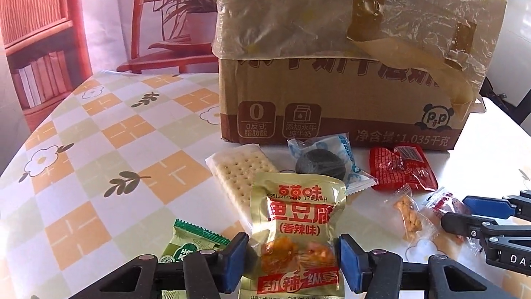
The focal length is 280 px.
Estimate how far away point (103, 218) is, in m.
0.20
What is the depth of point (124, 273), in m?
0.08
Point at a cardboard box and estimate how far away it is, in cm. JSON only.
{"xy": [271, 100], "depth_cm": 25.3}
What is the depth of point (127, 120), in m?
0.31
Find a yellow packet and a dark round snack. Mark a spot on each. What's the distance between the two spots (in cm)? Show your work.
Yellow packet: at (292, 276), depth ≈ 13.4 cm
Dark round snack: at (318, 161), depth ≈ 24.4 cm
Gap across the image ≈ 6.8 cm
Depth gap = 24.4 - 13.4 = 11.0 cm
Total distance = √(gap across the image² + depth gap²) = √(6.8² + 11.0²) = 12.9 cm
